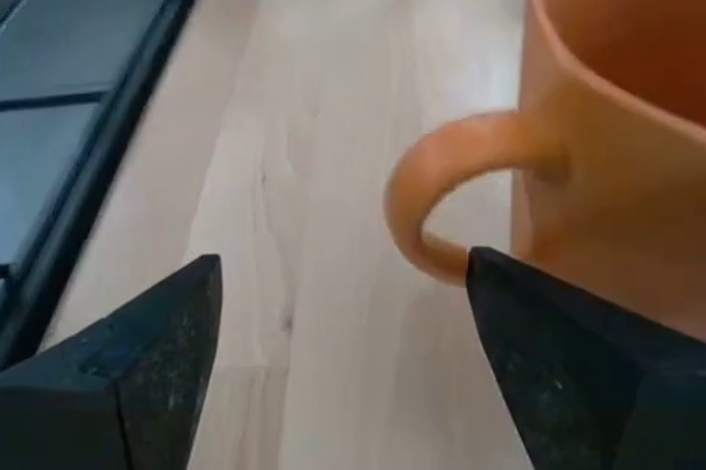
how do i move the hand so it points straight at the orange mug at (638, 141), left/right and up/down
4.3 cm right, 3.7 cm up
